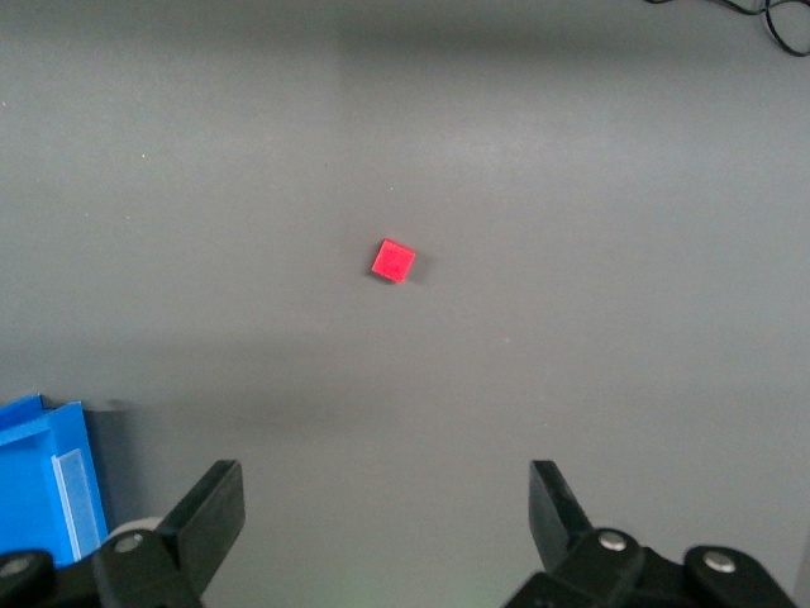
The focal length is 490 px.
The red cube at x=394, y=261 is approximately 1.5 inches in width.
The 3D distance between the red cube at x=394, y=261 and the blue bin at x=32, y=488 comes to 19.8 inches.
